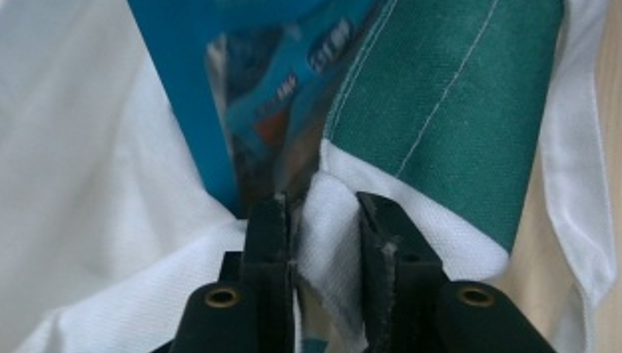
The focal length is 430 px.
What's the distance to the surface at column 533, row 226 from the camera position in cm? Reply in plain English.
Answer: Roughly 22.7 centimetres from the viewpoint.
In this picture, how far from the camera is the surface at column 421, row 302 in cm? Reply in plain English.
Answer: The camera is 7.5 centimetres from the surface at column 421, row 302.
Guess how far the surface at column 579, row 158 is from the lens. (Unit: cm) Reply in plain English.
Answer: About 23.8 centimetres from the camera.
Of the surface at column 76, row 254 and the surface at column 579, row 106, which lies nearer to the camera? Reply in plain English.
Answer: I'd say the surface at column 76, row 254.
From the camera, how far is the surface at column 563, row 260 in cm? Reply in plain English.
Answer: Roughly 22.0 centimetres from the viewpoint.
How much distance separates the camera from the surface at column 102, row 128 in cm? Reply in plain English.
Answer: Around 22.9 centimetres.
What is the Euclidean distance between the surface at column 76, row 254 and the surface at column 102, row 128 in cm? Reply in plain English.
Answer: I'd say 6.8 centimetres.
